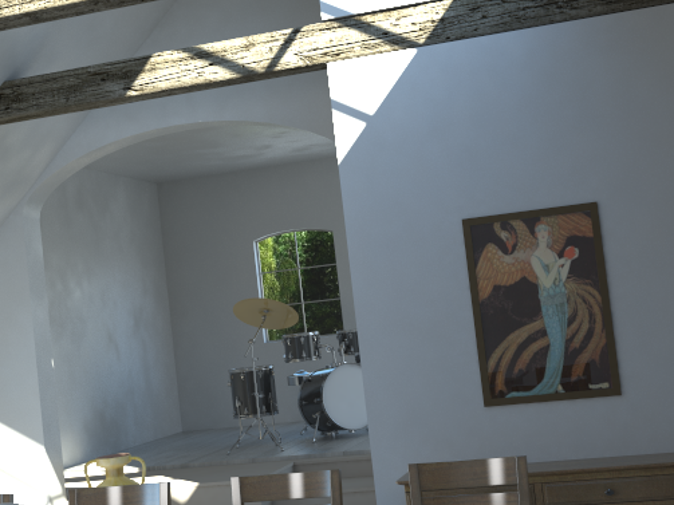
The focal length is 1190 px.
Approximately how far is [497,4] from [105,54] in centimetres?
295

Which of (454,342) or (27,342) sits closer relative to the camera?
(454,342)

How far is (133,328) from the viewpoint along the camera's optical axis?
1289 cm

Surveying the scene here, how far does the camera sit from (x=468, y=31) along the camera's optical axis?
6705 mm

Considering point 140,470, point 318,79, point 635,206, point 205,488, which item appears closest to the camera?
point 635,206

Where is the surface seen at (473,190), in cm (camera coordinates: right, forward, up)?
(76, 666, 34)

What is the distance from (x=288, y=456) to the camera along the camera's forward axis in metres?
10.1

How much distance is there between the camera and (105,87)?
7245 mm

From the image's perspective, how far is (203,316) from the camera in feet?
45.4

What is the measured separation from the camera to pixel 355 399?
11.1m

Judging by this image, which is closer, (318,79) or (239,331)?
(318,79)

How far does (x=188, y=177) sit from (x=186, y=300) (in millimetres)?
1447

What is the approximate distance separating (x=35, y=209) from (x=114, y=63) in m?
2.09

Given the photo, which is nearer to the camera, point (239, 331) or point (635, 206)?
point (635, 206)

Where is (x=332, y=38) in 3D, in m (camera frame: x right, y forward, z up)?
(-0.02, 6.90, 1.24)

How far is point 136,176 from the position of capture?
13197 millimetres

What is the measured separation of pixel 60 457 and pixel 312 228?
17.5ft

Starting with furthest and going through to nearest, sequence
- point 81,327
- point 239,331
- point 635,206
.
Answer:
1. point 239,331
2. point 81,327
3. point 635,206

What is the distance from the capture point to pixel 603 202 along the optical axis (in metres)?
6.48

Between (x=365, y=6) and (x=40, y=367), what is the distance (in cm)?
379

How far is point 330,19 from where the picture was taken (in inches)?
272

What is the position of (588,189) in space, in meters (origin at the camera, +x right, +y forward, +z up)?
(1.36, 6.51, 0.34)

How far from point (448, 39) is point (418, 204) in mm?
945
